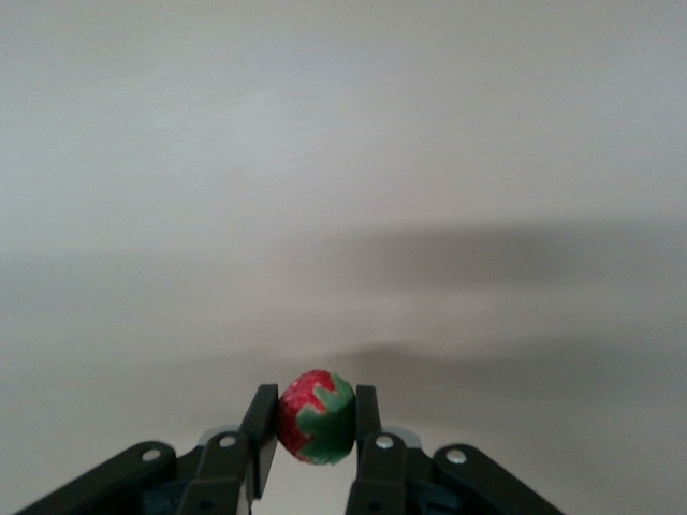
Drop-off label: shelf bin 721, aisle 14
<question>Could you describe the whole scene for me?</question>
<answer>A black two-fingered gripper reaches in from the bottom of the view and holds a small red and green object between its tips. Behind it is a plain, pale grey surface with some soft, blurry shadows across it.</answer>
<question>How far does the strawberry @ [315, 417] sit from the spot at pixel [172, 123]? [m] Leave out the unit.</question>
<answer>0.150</answer>
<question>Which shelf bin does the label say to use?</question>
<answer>Shelf bin 721.</answer>
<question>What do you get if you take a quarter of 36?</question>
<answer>A quarter of 36 is 9.</answer>
<question>The spot at pixel [303, 29] is how far from the camera? [m] Leave out the unit.</question>
<answer>0.183</answer>
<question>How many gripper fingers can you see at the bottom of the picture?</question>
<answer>Two fingers.</answer>
<question>What is the depth value of the spot at pixel [118, 443]? [m] Leave out the unit.</question>
<answer>0.232</answer>
<question>quick q: the spot at pixel [82, 23] farther from cam than the strawberry @ [315, 417]? Write 1 for yes and 0 for no.</question>
<answer>1</answer>
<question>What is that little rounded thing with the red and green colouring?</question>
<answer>It looks like a strawberry, possibly a toy one.</answer>
